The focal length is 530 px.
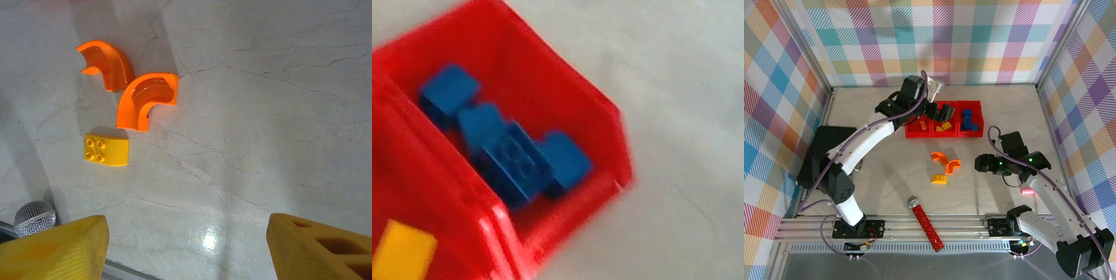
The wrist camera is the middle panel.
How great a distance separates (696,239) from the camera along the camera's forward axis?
430mm

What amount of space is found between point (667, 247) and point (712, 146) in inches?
4.21

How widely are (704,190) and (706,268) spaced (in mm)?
65

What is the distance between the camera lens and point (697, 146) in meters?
0.47

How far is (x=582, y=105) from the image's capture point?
0.38m

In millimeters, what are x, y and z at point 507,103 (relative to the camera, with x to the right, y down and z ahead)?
(-40, -29, 418)

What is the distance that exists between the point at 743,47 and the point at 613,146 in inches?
9.29

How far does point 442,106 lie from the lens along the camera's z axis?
0.39 m

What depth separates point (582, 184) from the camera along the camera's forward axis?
0.38m

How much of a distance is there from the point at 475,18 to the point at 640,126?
17.3cm

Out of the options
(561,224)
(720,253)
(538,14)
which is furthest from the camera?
(538,14)

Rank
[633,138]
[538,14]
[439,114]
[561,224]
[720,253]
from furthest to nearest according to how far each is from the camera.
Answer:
[538,14] → [633,138] → [720,253] → [439,114] → [561,224]

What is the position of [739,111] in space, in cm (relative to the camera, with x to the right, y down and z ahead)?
(16.4, -2.6, 50.2)

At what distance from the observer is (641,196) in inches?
17.12

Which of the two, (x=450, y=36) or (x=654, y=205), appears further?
(x=654, y=205)

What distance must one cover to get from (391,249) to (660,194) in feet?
0.72

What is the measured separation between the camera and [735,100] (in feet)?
1.66

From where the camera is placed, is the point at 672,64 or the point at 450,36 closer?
the point at 450,36

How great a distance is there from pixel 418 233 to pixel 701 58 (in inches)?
12.78

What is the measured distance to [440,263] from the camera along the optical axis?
1.171 feet

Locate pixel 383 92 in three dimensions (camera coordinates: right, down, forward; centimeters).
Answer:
(-11.4, -3.1, 33.1)

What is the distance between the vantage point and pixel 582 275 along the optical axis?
392mm

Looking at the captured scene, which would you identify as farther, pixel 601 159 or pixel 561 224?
pixel 601 159
